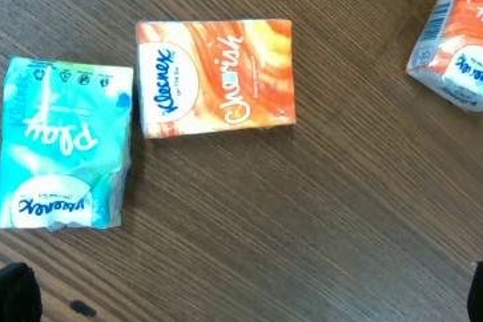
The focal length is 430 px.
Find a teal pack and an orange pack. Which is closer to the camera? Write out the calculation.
Teal pack: at (65, 99), depth ~ 17.3 cm
Orange pack: at (217, 85), depth ~ 19.7 cm
Depths: 17.3 < 19.7
Answer: teal pack
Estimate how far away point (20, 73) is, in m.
0.171
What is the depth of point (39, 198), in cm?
17.2
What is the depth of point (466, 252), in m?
0.271
